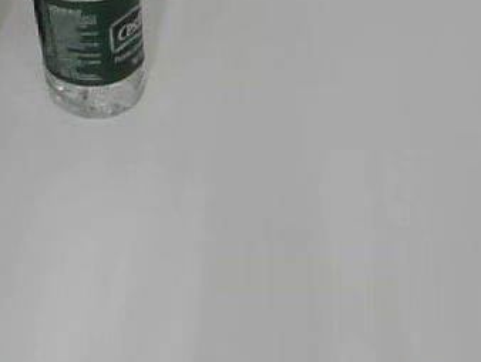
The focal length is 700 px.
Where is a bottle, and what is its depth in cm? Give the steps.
Location: (88, 6)
Endpoints: (41, 44), (142, 37)
Size in pixels = √((142 − 41)² + (44 − 37)²) = 101 px
True size ≈ 5.3 cm
Distance = focal length × true size ÷ size in pixels = 700 × 5.3 ÷ 101 = 36.7 cm
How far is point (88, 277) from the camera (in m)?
0.337
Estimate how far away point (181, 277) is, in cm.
33.9
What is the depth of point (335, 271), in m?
0.345
